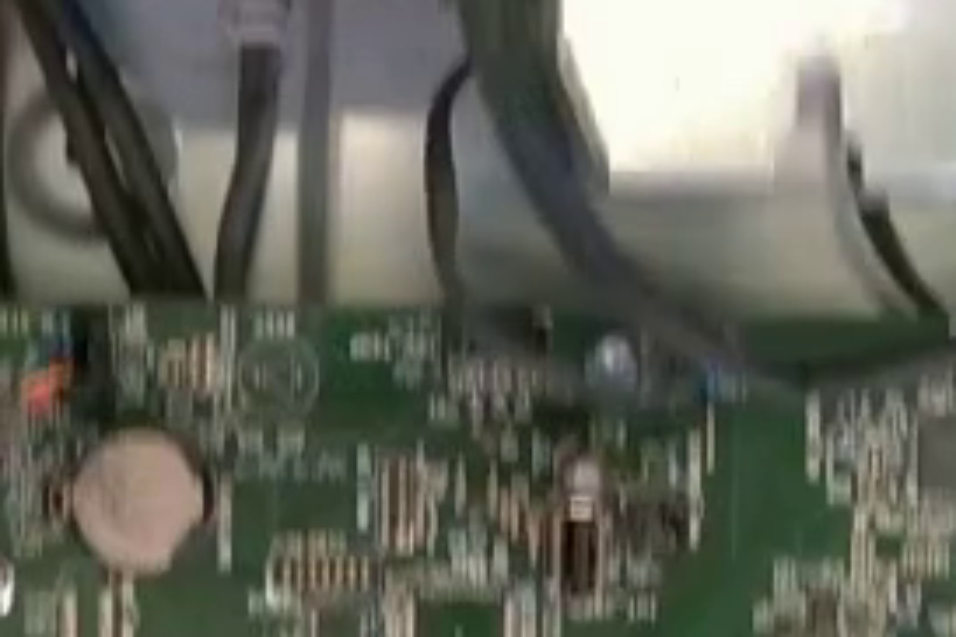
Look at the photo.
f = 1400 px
In an upside-down mirrored copy of this picture, flipped only top to bottom, which half holds the round coin battery at (x=145, y=498): right or left? Answer in JSON.
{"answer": "left"}
If the robot was trying to centre the round coin battery at (x=145, y=498), did its aim overshoot to the right? Answer in JSON.
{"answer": "yes"}
